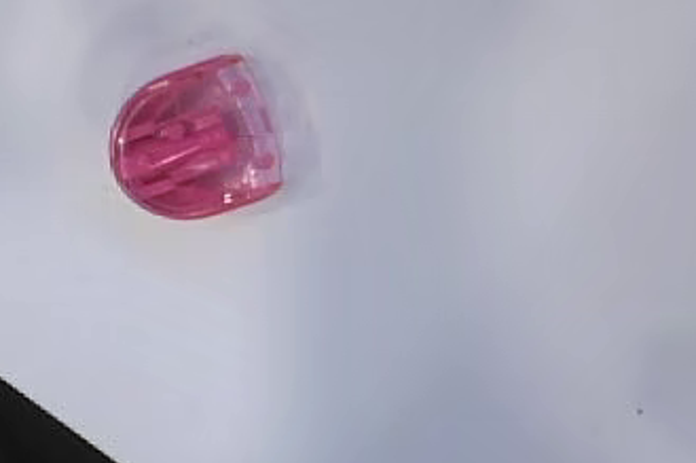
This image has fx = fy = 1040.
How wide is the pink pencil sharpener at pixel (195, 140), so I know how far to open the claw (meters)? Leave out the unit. 0.040
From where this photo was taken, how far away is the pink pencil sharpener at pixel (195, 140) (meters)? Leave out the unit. 0.251
